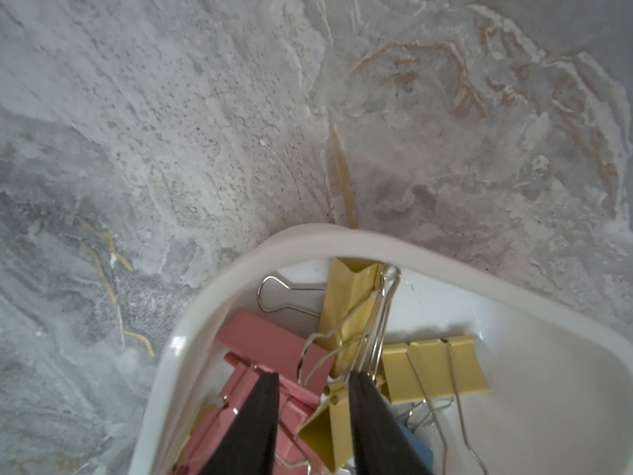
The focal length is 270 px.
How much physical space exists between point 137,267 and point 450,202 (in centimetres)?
15.4

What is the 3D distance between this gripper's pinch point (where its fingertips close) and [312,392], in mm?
20

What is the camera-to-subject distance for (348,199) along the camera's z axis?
12.6 centimetres

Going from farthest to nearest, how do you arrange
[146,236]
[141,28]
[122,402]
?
[122,402] > [146,236] > [141,28]

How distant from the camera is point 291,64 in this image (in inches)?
4.33

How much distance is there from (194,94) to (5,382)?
6.57 inches

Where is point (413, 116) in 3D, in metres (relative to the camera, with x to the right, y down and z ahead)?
(0.044, -0.051, 0.119)

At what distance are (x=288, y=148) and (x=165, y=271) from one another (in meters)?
0.080

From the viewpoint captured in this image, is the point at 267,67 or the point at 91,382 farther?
the point at 91,382

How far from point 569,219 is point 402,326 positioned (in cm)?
10.2

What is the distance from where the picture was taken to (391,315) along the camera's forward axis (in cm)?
14.0

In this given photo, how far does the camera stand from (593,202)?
0.450ft

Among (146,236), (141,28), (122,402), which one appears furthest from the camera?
(122,402)

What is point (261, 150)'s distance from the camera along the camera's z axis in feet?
0.386

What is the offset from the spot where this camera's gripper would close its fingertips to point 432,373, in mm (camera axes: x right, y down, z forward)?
(58, 14, 39)

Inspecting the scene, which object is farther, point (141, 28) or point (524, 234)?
point (524, 234)

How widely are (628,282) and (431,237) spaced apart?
12.3 centimetres

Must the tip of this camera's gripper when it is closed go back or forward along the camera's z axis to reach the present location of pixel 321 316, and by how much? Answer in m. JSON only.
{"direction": "forward", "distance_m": 0.035}

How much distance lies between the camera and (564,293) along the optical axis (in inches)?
5.91

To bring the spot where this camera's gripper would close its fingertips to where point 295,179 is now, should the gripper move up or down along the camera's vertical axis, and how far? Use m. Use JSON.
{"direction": "up", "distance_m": 0.074}

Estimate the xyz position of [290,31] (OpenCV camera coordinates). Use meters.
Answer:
(-0.010, -0.078, 0.107)

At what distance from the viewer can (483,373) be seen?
13.5 cm

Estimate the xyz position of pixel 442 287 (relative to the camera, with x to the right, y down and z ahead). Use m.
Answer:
(0.065, 0.024, 0.138)

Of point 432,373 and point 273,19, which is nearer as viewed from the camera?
point 273,19

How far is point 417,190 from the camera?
0.420ft

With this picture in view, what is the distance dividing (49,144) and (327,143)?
11.7cm

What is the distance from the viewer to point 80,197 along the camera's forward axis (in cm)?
11.6
